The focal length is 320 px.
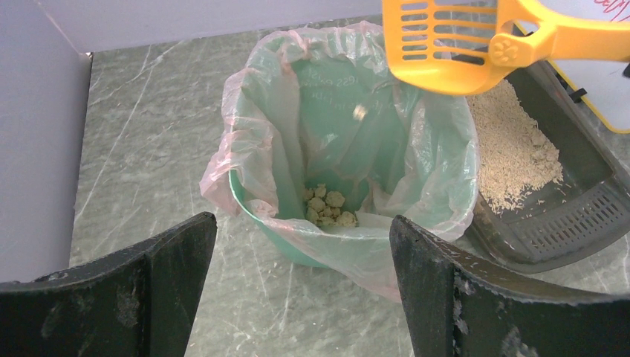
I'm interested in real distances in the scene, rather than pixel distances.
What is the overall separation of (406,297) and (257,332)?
0.39 meters

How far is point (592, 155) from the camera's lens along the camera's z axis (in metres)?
0.49

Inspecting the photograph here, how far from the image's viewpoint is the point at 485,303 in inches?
2.63

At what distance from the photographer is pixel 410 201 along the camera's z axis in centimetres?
36.0

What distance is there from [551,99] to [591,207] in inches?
7.50

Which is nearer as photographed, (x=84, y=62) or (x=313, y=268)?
(x=313, y=268)

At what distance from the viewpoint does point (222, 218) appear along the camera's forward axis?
516 millimetres

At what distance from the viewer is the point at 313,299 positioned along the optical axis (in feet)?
1.54

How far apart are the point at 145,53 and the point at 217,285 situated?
1.632 feet

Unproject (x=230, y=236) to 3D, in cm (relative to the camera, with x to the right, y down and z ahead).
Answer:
(-13.1, 8.8, 50.4)

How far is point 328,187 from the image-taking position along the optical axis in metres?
0.51

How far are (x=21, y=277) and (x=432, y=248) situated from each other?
554 millimetres

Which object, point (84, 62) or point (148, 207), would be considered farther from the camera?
point (84, 62)

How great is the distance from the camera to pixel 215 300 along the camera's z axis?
1.532 ft

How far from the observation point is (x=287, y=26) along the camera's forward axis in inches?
27.04

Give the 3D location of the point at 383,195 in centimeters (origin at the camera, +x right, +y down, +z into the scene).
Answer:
(10.0, 2.2, 45.9)

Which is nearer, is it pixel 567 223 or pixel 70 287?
pixel 70 287

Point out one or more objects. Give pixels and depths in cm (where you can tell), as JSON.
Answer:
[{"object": "scoop", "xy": [453, 45]}, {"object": "bin", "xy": [260, 216], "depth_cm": 25.3}, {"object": "litter box", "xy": [565, 216], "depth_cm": 44.8}, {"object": "clumps", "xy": [326, 207], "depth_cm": 50.8}]
